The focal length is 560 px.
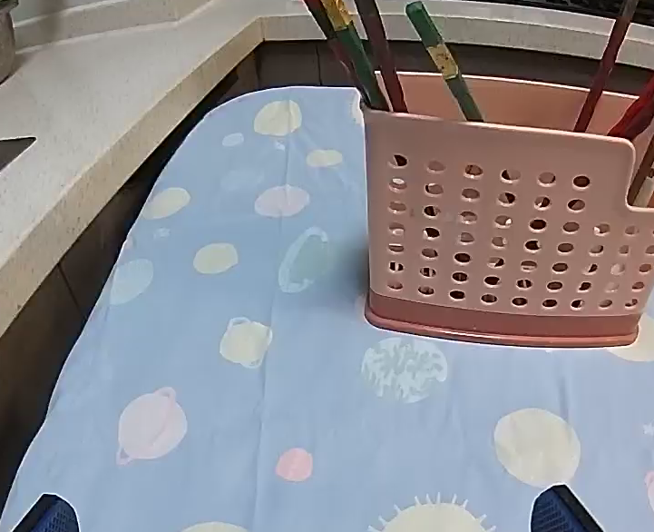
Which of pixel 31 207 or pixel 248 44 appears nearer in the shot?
pixel 31 207

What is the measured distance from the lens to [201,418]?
30.2cm

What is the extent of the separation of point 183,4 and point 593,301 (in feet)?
2.484

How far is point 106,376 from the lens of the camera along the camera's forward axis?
330mm

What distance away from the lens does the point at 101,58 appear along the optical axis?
2.260 feet

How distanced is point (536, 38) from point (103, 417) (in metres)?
0.697

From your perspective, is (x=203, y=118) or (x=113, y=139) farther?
(x=203, y=118)

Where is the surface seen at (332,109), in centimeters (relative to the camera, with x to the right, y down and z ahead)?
(0.7, -16.5, 57.1)

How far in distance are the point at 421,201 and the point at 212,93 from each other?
0.441 metres

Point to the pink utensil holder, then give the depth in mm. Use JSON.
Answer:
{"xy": [517, 222], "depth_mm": 282}

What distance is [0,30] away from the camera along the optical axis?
656 millimetres

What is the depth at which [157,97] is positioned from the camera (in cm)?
53.5

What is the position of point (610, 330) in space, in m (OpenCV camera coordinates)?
(0.183, 0.037, 0.324)

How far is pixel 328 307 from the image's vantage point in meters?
0.366

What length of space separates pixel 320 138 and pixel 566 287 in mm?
311

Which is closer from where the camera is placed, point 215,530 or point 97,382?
point 215,530

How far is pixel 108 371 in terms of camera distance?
0.333 m

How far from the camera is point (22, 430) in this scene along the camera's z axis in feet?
1.182
